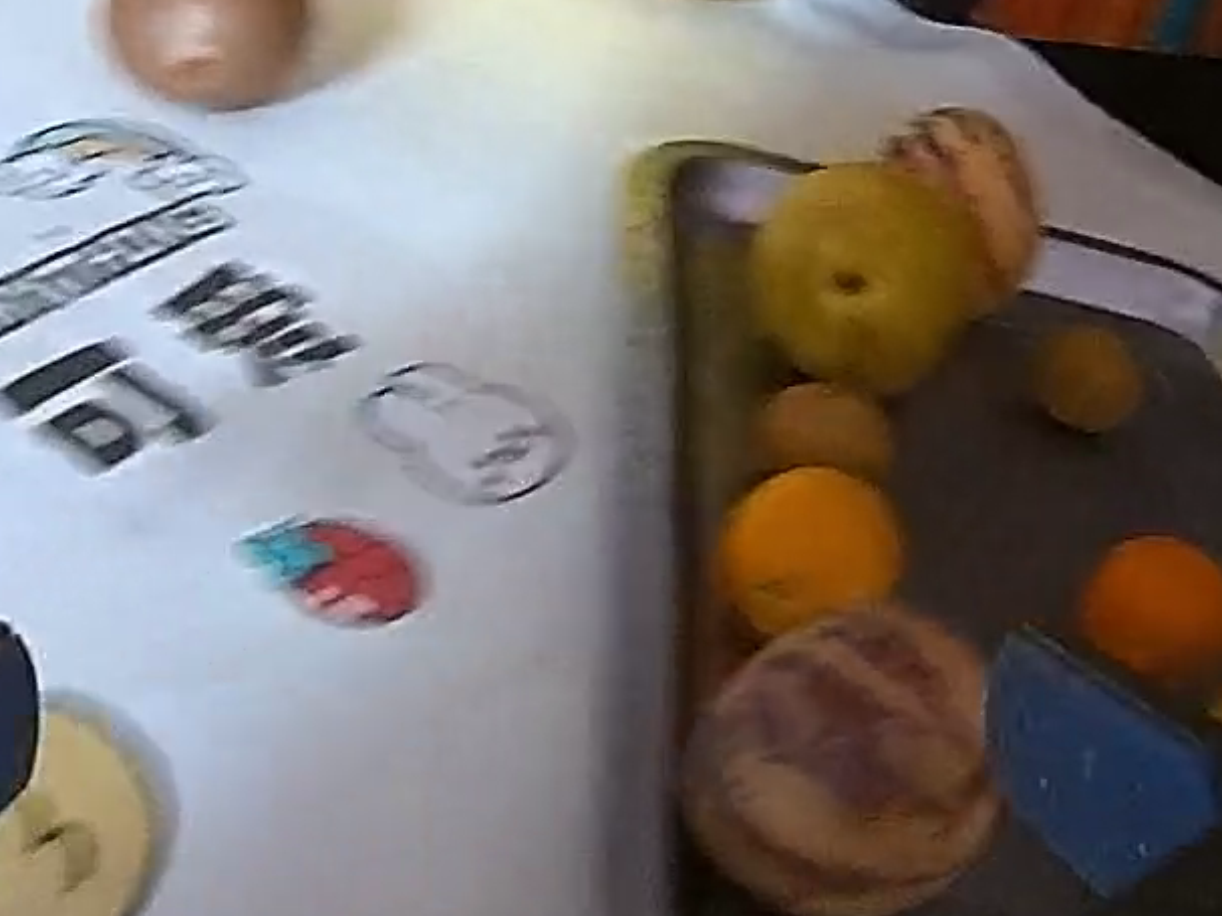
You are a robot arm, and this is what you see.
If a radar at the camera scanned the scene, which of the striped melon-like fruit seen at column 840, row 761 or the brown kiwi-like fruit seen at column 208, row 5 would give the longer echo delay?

the brown kiwi-like fruit

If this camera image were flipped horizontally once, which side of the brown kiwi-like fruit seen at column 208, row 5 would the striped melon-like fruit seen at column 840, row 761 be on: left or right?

left

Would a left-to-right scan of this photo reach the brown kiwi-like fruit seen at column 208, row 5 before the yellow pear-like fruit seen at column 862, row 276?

yes

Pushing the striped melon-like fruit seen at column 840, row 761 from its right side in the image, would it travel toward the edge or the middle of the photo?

the middle

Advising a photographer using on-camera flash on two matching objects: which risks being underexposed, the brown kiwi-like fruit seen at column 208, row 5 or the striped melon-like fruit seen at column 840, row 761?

the brown kiwi-like fruit

